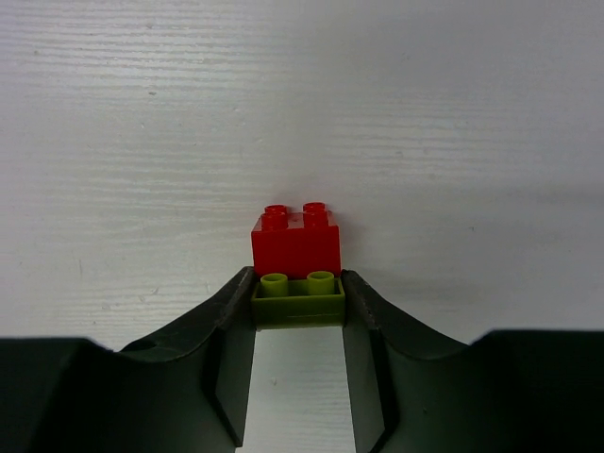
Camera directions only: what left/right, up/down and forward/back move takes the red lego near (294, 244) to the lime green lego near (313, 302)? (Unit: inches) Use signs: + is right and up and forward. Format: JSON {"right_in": 0.2, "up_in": -0.7, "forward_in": -0.5}
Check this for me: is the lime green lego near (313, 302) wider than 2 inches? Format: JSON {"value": false}
